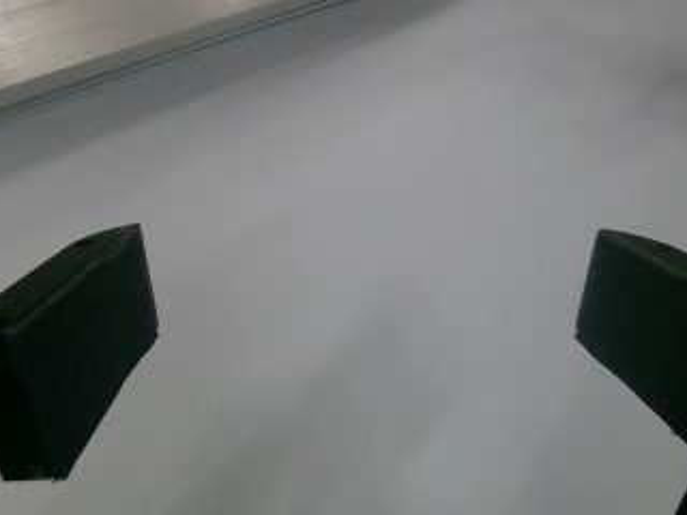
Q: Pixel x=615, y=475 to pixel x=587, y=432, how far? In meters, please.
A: Looks like 0.015 m.
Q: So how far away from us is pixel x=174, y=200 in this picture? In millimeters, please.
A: The camera is 206 mm from pixel x=174, y=200.
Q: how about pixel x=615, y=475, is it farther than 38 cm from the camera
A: no
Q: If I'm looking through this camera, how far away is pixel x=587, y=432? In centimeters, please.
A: 16.4 cm or so.
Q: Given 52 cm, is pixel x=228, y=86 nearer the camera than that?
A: yes
